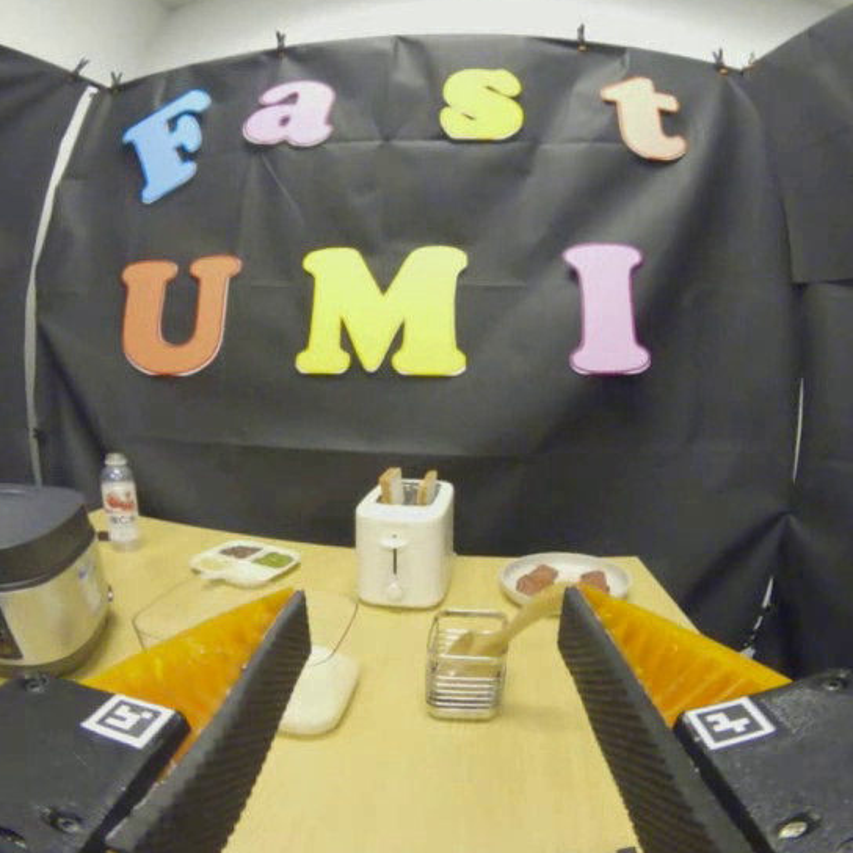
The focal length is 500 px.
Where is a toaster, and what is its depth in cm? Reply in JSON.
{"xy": [402, 529], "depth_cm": 63.8}
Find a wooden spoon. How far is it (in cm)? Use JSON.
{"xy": [479, 643], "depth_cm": 41.6}
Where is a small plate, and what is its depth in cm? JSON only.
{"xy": [562, 560], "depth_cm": 79.3}
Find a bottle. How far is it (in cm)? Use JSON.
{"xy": [116, 479], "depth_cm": 72.3}
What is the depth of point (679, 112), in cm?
92.8
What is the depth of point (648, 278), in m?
0.91
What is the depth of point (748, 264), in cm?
89.8
